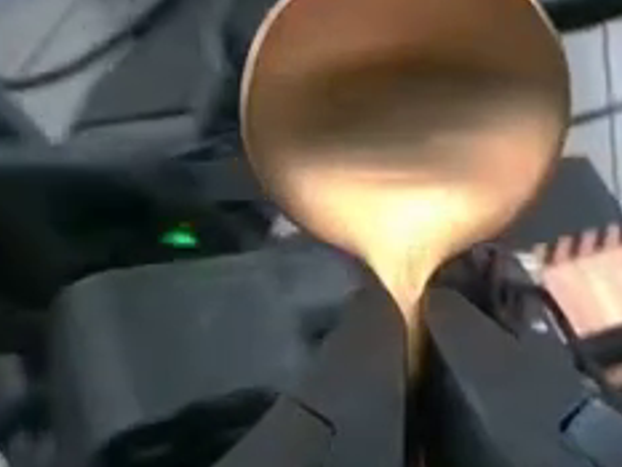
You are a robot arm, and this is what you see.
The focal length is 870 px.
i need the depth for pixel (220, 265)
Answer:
18.4 cm
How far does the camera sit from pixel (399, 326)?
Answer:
9.3 cm
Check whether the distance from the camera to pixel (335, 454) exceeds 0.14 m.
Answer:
no
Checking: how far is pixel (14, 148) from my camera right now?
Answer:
20.7 cm
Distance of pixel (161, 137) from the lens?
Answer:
26.9 cm
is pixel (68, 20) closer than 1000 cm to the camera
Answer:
yes
